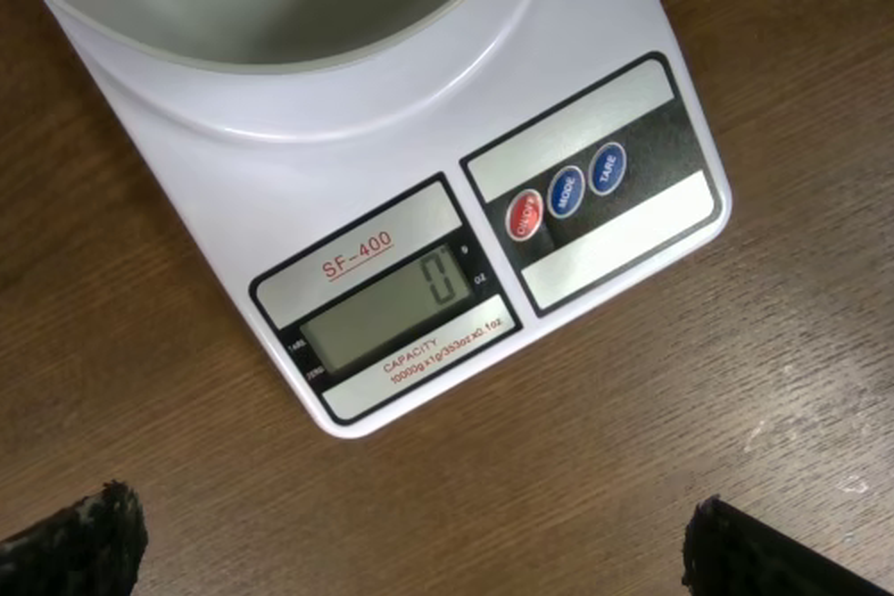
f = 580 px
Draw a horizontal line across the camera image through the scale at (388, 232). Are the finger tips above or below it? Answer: below
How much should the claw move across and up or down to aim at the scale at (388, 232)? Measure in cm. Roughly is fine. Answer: left by 1; up by 2
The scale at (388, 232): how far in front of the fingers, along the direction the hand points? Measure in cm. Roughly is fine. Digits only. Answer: 10
